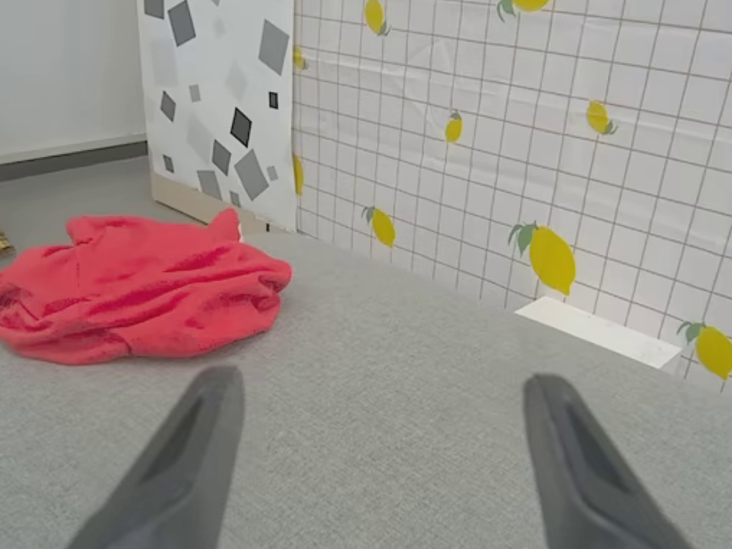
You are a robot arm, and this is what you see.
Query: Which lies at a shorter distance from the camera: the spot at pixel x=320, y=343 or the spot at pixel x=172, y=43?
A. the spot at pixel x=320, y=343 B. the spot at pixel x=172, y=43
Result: A. the spot at pixel x=320, y=343
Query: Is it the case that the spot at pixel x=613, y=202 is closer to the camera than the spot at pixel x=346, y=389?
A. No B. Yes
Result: A. No
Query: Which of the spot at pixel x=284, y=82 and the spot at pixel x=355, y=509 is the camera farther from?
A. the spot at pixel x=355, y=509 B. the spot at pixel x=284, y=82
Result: B. the spot at pixel x=284, y=82
